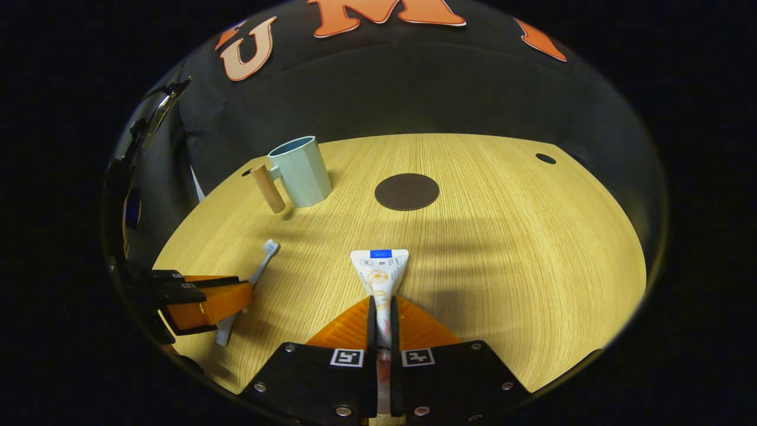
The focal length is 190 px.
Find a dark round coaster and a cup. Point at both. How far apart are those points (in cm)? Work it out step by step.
Dark round coaster: at (408, 190), depth ≈ 26.0 cm
Cup: at (295, 157), depth ≈ 21.6 cm
Offset in the image plane ≈ 15.6 cm
Depth offset = 26.0 - 21.6 = 4.4 cm
Straight-line distance = √(offset in the image plane² + depth offset²) = √(15.6² + 4.4²) = 16.2 cm
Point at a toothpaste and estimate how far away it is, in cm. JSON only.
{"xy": [379, 264], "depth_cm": 15.5}
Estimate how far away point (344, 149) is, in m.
0.432
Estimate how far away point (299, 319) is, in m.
0.143
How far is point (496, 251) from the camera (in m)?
0.163
